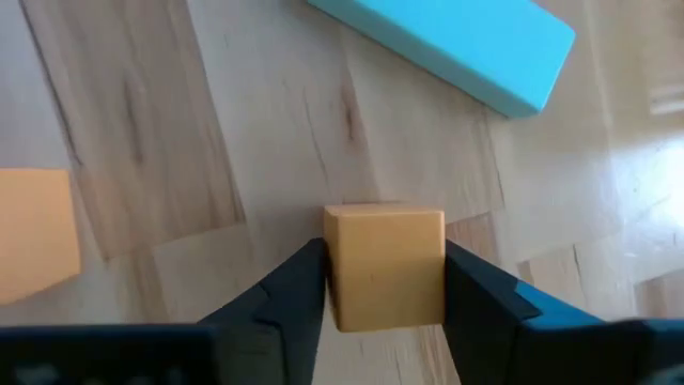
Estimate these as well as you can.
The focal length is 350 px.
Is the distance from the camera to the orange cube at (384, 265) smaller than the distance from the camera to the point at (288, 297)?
no
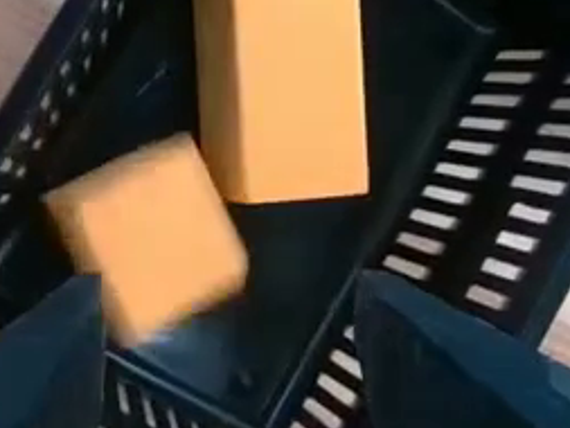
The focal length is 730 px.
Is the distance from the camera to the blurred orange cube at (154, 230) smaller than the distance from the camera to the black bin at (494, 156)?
yes
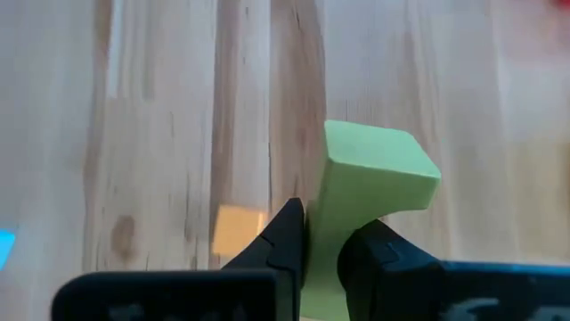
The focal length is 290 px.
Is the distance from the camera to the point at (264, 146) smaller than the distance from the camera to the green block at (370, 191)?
no
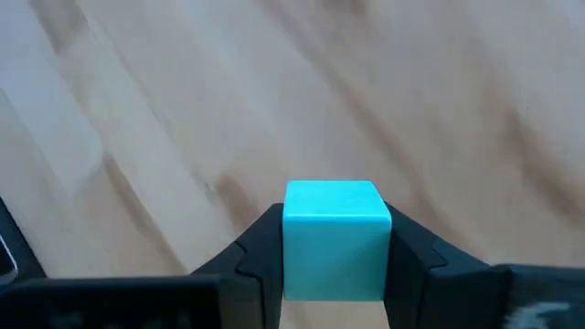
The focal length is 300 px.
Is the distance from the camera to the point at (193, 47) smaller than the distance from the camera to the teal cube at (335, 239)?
no
